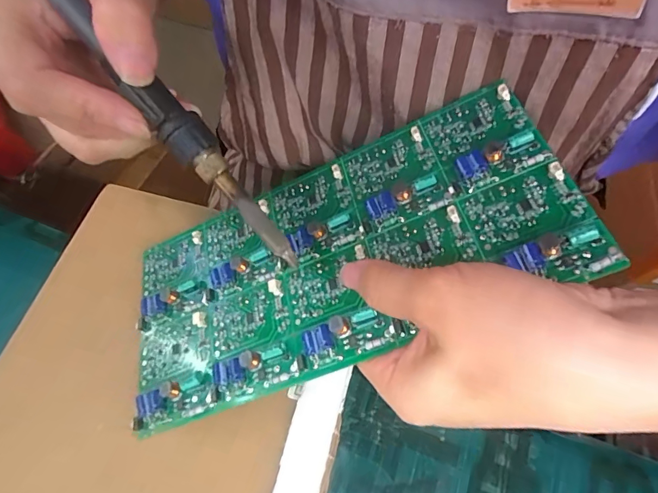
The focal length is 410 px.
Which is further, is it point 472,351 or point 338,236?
point 338,236

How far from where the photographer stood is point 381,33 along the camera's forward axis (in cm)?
19.4

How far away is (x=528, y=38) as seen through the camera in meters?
0.179

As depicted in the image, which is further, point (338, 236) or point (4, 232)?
point (4, 232)

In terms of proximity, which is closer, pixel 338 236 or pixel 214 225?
pixel 338 236

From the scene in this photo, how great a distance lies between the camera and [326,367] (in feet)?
0.595

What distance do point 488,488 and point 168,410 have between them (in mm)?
164

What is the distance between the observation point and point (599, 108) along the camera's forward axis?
18.6 cm

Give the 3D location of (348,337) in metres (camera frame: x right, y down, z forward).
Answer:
(0.009, 0.039, 0.182)

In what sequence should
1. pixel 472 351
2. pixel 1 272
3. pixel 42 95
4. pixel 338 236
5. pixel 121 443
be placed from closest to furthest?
pixel 472 351 < pixel 42 95 < pixel 338 236 < pixel 121 443 < pixel 1 272

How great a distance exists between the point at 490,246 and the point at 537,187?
0.033m

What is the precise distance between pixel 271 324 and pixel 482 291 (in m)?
0.107

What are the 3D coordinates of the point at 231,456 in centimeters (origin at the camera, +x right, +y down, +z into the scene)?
(-5.0, 10.9, 22.5)

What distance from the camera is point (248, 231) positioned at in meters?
0.233

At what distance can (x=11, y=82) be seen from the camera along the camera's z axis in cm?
14.8

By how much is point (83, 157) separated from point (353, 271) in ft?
0.436

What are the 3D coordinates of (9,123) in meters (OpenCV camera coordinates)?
(-0.861, -0.335, 1.138)

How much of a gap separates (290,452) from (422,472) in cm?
6.8

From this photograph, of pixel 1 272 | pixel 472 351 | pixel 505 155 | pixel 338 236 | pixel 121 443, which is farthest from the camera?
pixel 1 272

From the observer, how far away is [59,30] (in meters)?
0.175

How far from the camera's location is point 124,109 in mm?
162

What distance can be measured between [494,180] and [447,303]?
2.99 inches

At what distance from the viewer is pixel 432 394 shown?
0.142 m
